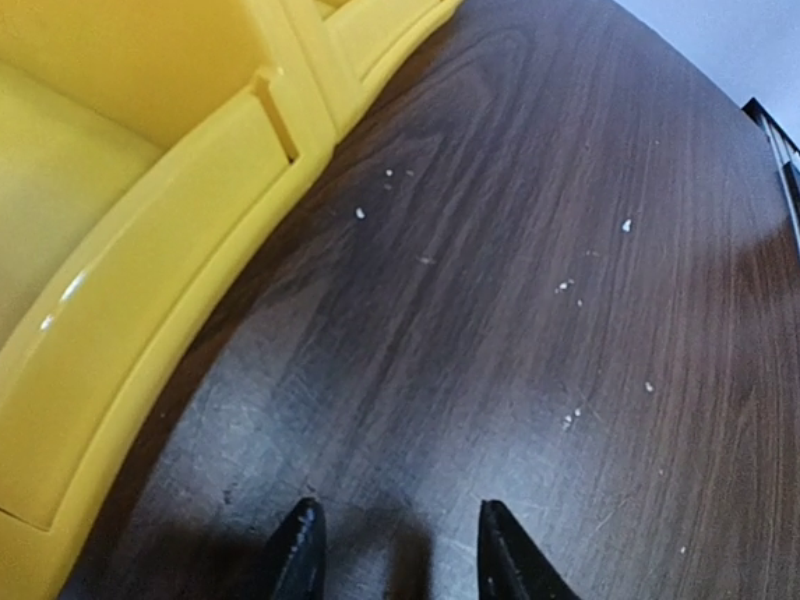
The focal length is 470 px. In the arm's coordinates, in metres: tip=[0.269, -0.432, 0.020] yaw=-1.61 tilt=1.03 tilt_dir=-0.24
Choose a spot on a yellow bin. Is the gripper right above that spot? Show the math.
Yellow bin: at (143, 101)
Spot straight below the gripper: (385, 524)
Gap right in the image ≈ -0.082 m
Gap up in the image ≈ 0.096 m
Image right, in the arm's axes = (cos(yaw), sin(yaw)) = (cos(-1.61), sin(-1.61)) = (-0.039, -0.999)
Image up, in the arm's axes = (-sin(yaw), cos(yaw)) = (0.999, -0.039)
Move = gap right × image right + gap up × image up = -0.082 × (-0.039, -0.999) + 0.096 × (0.999, -0.039) = (0.099, 0.078) m
New position = tip + move = (0.269, -0.432) + (0.099, 0.078) = (0.368, -0.354) m
Distance to move = √(0.099² + 0.078²) = 0.126 m
Lined up (within 0.02 m)? 0.126 ≥ 0.02, so no
